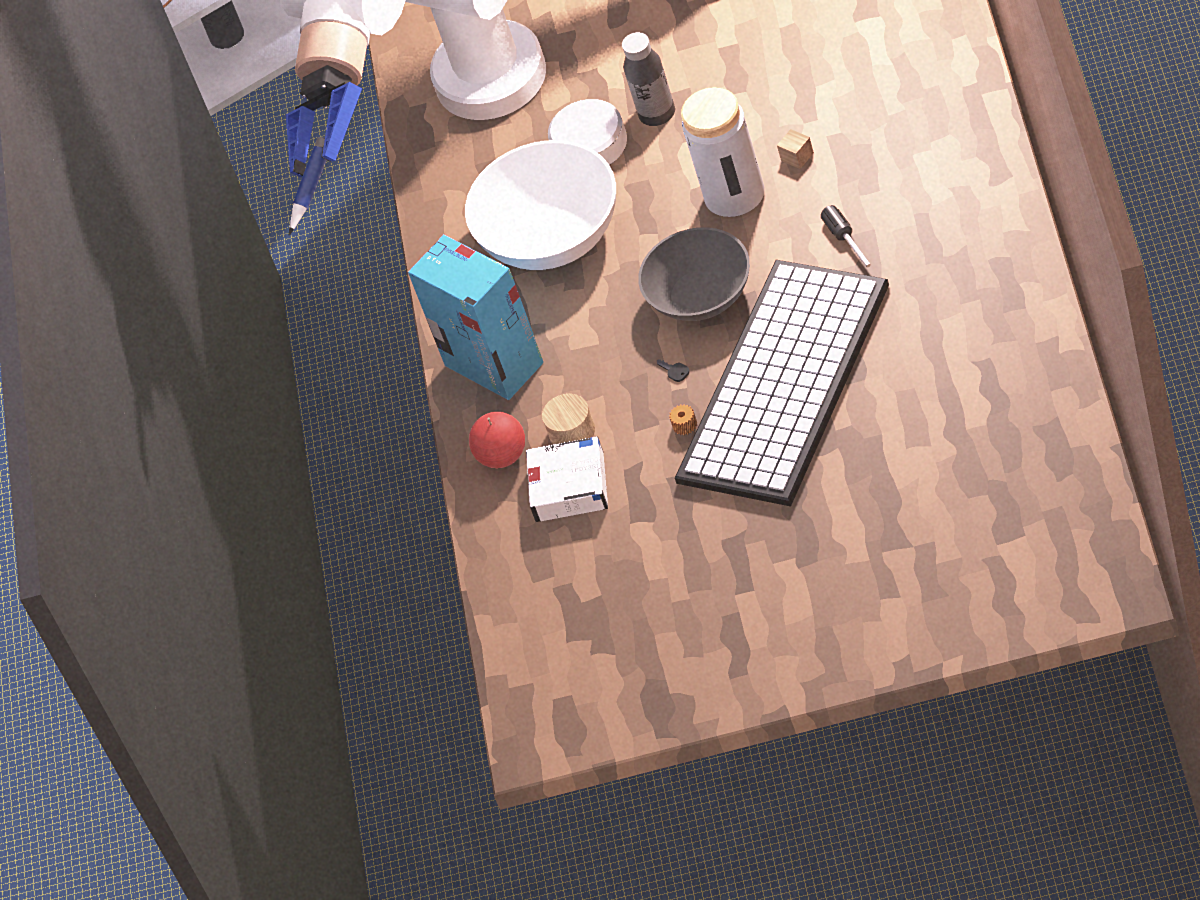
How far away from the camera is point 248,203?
5.842 metres

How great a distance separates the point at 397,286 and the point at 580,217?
127.4 cm

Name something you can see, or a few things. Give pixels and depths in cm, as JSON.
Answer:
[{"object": "keyboard", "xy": [782, 382], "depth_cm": 444.8}, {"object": "bowl", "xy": [542, 204], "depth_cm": 468.7}]

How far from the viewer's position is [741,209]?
4.608m

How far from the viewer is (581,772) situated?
13.850 feet

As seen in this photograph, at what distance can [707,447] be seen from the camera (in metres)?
4.414

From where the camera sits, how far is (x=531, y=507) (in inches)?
173.39

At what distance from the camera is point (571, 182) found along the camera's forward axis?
15.352 ft

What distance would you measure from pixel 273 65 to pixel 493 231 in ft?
5.337

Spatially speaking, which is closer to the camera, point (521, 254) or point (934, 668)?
point (934, 668)

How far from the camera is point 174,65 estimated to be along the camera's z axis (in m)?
5.497

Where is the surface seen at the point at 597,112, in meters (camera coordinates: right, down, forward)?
(-0.003, -0.377, 4.714)

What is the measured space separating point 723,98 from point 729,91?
0.49 inches

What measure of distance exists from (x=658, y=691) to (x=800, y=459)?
0.303m

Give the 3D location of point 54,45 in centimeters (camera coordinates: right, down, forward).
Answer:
(-60.2, -44.7, 466.3)

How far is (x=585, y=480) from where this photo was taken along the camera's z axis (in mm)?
4409
